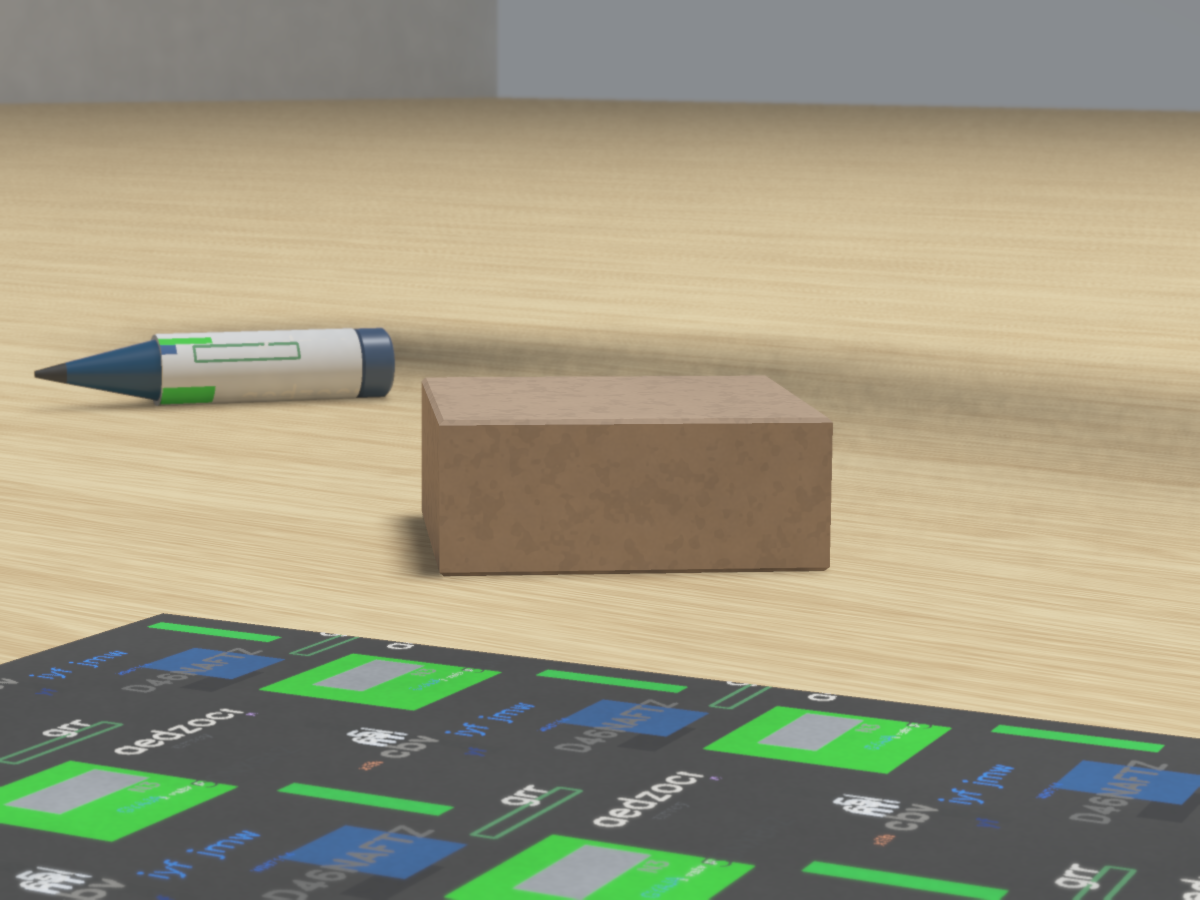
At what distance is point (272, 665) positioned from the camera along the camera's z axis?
0.331m

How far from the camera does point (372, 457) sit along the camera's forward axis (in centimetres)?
57.1

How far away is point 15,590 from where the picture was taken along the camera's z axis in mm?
426

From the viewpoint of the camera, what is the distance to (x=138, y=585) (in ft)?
1.414

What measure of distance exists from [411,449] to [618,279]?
462mm

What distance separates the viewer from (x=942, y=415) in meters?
0.647

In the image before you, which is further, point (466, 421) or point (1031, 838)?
point (466, 421)

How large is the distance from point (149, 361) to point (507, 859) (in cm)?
40.9

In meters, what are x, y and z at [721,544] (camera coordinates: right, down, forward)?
(0.021, 0.016, 0.445)

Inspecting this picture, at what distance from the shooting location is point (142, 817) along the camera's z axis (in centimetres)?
26.4

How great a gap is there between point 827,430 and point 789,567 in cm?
2.4

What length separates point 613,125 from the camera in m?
3.431

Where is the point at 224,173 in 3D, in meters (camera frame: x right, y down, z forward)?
(-0.278, -0.205, 1.936)

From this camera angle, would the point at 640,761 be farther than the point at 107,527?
No

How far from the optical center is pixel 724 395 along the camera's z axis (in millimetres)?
472

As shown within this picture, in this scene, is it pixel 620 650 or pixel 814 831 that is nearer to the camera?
pixel 814 831

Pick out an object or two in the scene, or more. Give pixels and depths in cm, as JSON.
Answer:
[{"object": "marker", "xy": [240, 367], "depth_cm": 64.9}]

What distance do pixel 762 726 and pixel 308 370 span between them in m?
0.368
